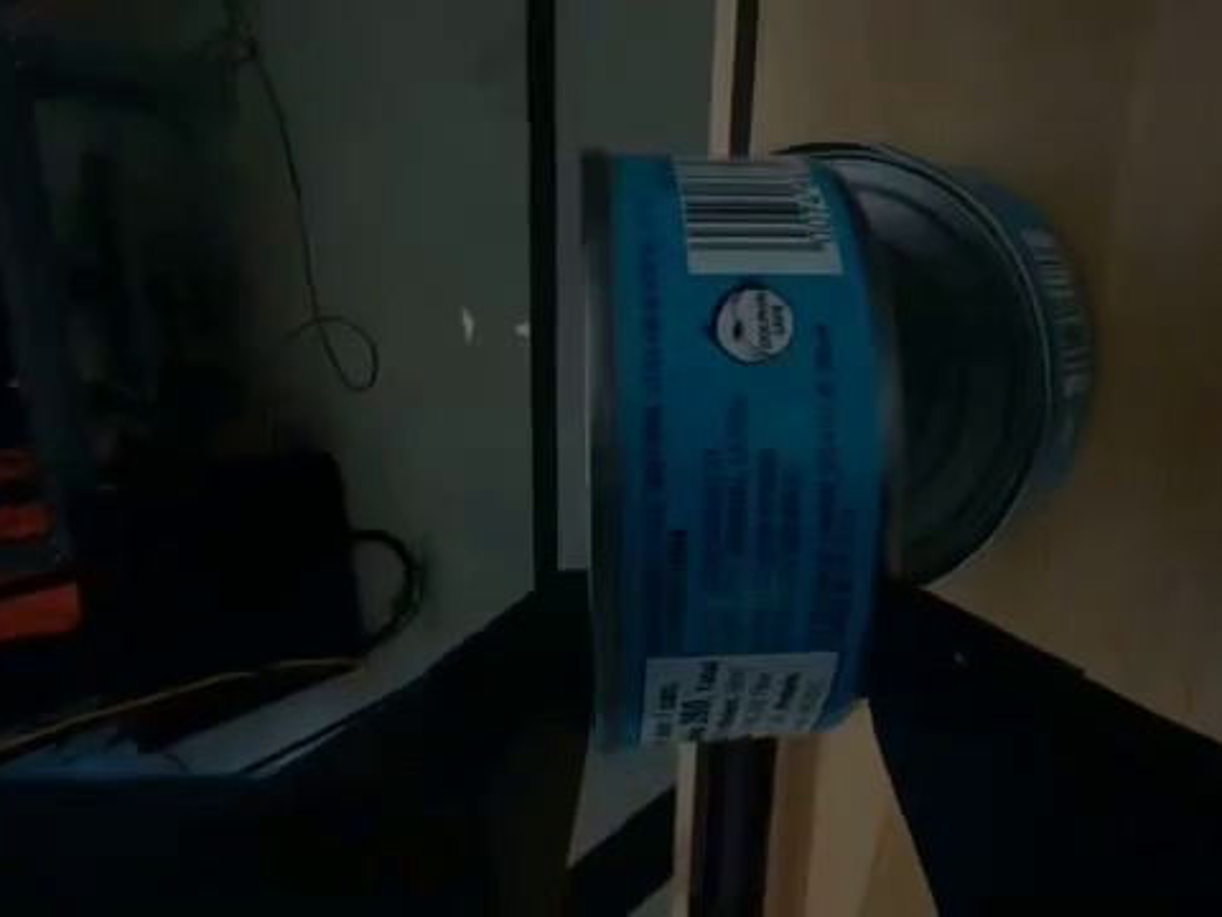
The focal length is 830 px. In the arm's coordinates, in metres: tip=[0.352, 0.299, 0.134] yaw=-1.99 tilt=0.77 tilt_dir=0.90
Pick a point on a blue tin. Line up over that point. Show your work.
Blue tin: pixel (731, 444)
Spot straight below the gripper: (749, 611)
Gap right in the image ≈ 0.006 m (measured in the arm's xy plane; from this camera angle, the point appears left of the landing spot)
Gap up in the image ≈ 0.025 m
Image right, in the arm's axes = (cos(yaw), sin(yaw)) = (cos(-1.99), sin(-1.99)) = (-0.407, -0.913)
Image up, in the arm's axes = (-sin(yaw), cos(yaw)) = (0.913, -0.407)
Move = gap right · image right + gap up · image up = 0.006 · (-0.407, -0.913) + 0.025 · (0.913, -0.407) = (0.020, -0.016) m
Target = tip + move = (0.352, 0.299) + (0.020, -0.016) = (0.372, 0.283) m
Length of the move = √(0.020² + (-0.016)²) = 0.026 m
Lined up before moving (within 0.02 m)? 0.026 ≥ 0.02, so no
